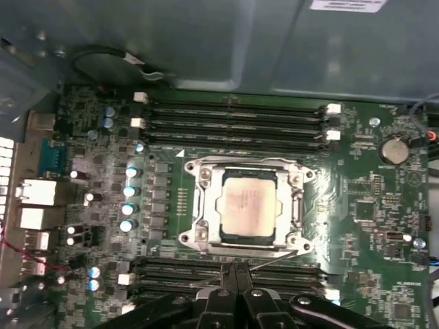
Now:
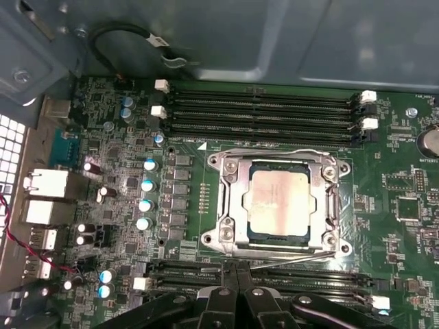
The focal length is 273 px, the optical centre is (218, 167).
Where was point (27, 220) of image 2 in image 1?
[21, 226]
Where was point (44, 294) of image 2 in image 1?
[40, 288]
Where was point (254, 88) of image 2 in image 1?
[229, 97]
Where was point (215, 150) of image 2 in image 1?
[192, 157]
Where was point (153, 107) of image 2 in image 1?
[132, 119]
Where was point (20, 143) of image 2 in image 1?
[11, 157]
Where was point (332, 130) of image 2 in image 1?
[300, 139]
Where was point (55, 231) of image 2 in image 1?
[47, 233]
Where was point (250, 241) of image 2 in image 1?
[222, 241]
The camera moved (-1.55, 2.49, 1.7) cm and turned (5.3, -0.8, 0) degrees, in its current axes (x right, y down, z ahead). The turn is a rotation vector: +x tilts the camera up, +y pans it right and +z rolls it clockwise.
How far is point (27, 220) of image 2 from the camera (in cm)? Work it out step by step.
Match in image 1: (21, 226)
Lens distortion: small
Without the rotation = (21, 226) rotated by (-5.3, 0.8, 0) degrees = (22, 252)
Parallax in y = 252 − 220 = 32 px
Pixels from centre = 252 − 167 = 85 px
Depth = (focal length × move down − pixels from centre × move ahead) / parallax = (273 × 2.49 − 85 × 1.7) / 32 = (679.77 − 144.5) / 32 = 535.27 / 32 = 16.7 cm
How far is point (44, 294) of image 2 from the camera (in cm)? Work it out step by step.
Match in image 1: (40, 288)
Lens distortion: small
Without the rotation = (40, 288) rotated by (-5.3, 0.8, 0) degrees = (37, 318)
Parallax in y = 318 − 294 = 24 px
Pixels from centre = 318 − 167 = 151 px
Depth = (focal length × move down − pixels from centre × move ahead) / parallax = (273 × 2.49 − 151 × 1.7) / 24 = (679.77 − 256.7) / 24 = 423.07 / 24 = 17.6 cm
